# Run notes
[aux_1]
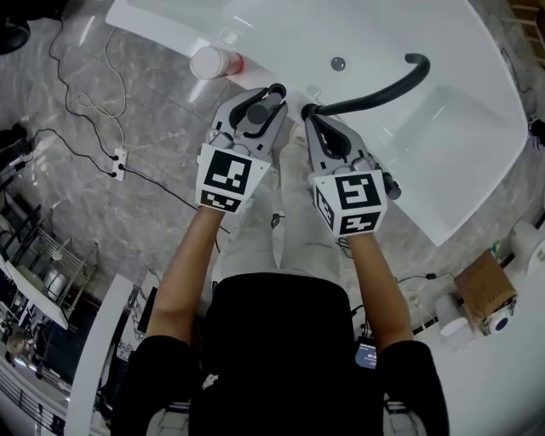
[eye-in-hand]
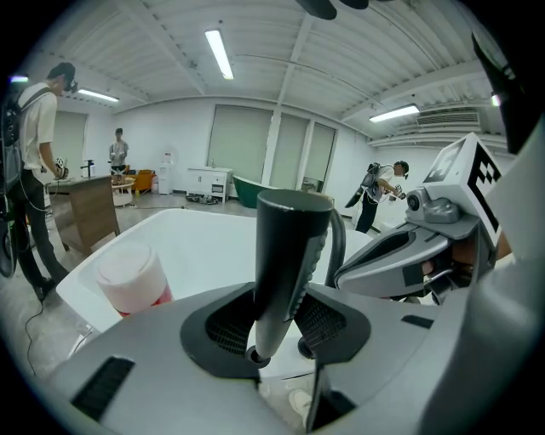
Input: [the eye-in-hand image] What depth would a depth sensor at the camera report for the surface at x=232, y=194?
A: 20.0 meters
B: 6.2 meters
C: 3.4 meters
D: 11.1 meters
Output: C: 3.4 meters
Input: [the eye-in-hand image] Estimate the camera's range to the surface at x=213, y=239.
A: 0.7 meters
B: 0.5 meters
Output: A: 0.7 meters
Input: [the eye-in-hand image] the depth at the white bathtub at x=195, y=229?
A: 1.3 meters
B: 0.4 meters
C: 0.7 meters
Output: C: 0.7 meters
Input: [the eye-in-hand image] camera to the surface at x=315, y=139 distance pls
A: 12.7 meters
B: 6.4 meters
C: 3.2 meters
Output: C: 3.2 meters
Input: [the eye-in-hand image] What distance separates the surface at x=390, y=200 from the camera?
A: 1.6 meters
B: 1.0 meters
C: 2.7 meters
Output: C: 2.7 meters
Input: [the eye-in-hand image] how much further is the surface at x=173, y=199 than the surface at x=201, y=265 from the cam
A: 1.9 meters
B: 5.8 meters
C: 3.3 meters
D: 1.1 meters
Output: A: 1.9 meters
